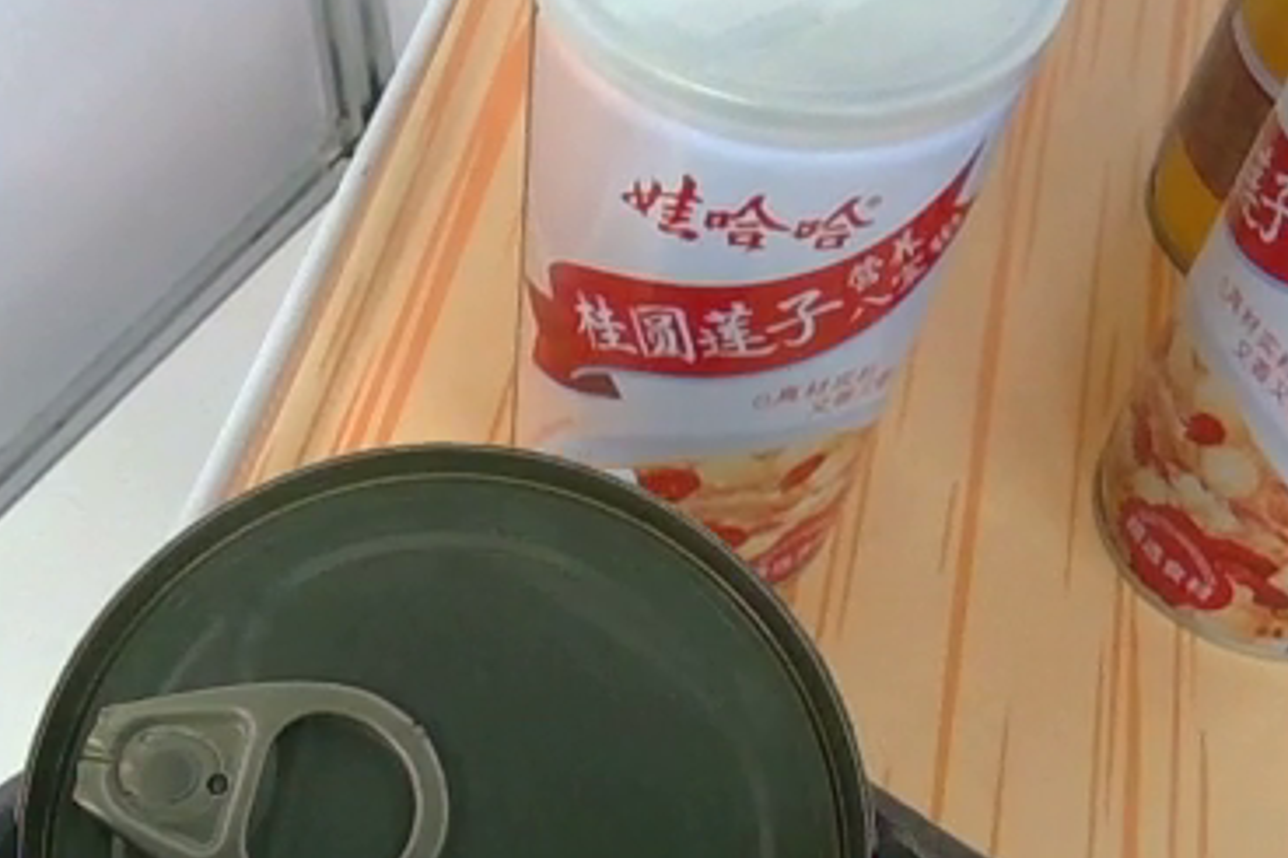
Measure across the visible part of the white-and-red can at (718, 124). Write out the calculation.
Physical size ≈ 6.0 cm
Opposite edges: (536, 44), (958, 231)
Apparent size = √((958 - 536)² + (231 - 44)²) = 462 px
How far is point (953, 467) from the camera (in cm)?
26.8
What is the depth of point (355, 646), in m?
0.117
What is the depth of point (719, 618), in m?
0.117
